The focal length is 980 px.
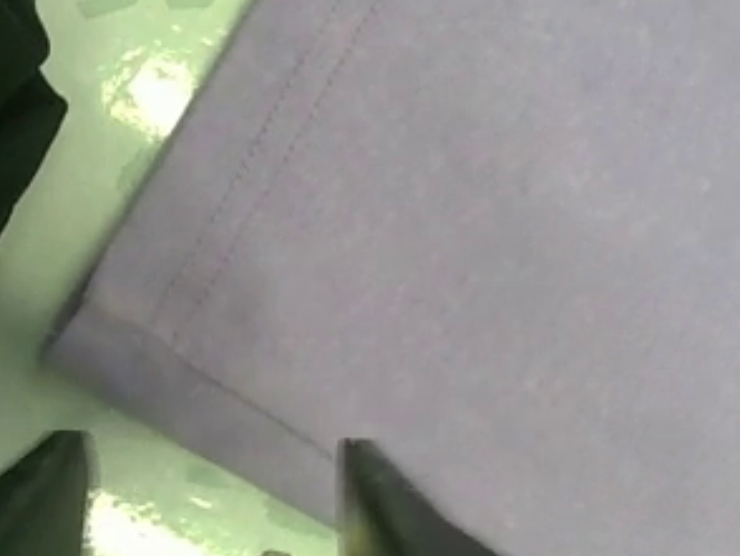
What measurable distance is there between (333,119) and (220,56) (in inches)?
0.97

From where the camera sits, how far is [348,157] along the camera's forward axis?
0.621 ft

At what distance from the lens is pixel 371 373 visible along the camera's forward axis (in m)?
0.20

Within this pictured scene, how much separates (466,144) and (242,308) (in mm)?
56

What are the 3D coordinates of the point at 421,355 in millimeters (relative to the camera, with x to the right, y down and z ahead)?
(10, 16, 202)

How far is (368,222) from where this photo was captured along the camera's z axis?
193 millimetres

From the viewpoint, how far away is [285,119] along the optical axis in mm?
183

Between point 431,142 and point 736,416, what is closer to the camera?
point 431,142

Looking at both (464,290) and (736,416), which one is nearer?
(464,290)

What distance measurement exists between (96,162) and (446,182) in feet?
0.23

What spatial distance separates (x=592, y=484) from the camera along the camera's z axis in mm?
224

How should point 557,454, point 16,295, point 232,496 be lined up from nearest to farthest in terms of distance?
point 16,295
point 232,496
point 557,454

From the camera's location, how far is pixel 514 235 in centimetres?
20.6

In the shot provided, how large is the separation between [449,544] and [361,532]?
21 millimetres

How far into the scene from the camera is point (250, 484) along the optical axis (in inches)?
7.53

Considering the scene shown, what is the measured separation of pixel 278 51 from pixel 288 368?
0.197ft

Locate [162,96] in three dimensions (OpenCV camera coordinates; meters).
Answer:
(-0.037, -0.033, 0.174)

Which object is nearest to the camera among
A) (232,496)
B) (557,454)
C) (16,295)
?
(16,295)

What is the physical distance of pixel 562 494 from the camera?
22.1cm

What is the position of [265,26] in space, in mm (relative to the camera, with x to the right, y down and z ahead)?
(-19, -46, 179)

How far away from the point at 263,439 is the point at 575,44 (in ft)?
0.33

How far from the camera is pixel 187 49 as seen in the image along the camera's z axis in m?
0.17

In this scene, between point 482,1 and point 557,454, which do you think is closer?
point 482,1
